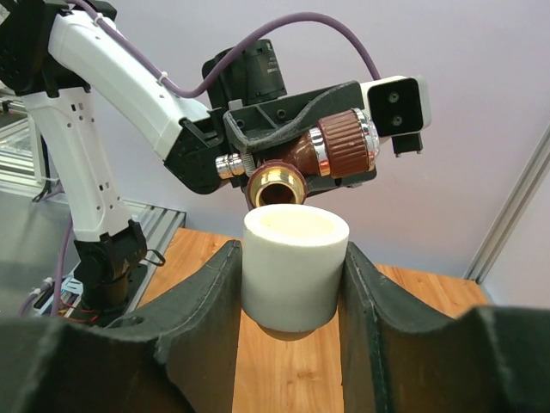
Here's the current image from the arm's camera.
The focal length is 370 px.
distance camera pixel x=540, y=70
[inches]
26.6 inches
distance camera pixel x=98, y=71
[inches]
15.3 inches
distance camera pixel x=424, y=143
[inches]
29.8 inches
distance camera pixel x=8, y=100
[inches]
45.1 inches
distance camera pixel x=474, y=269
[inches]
34.9 inches
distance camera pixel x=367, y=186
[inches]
31.8 inches
